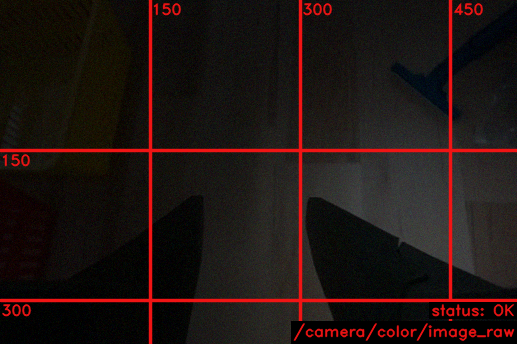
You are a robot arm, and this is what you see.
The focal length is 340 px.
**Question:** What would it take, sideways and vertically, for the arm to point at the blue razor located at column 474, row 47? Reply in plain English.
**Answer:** The horizontal and vertical correction to target the blue razor located at column 474, row 47 is 10.8 cm right and 5.1 cm up.

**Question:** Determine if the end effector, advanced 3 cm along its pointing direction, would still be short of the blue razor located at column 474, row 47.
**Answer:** Yes.

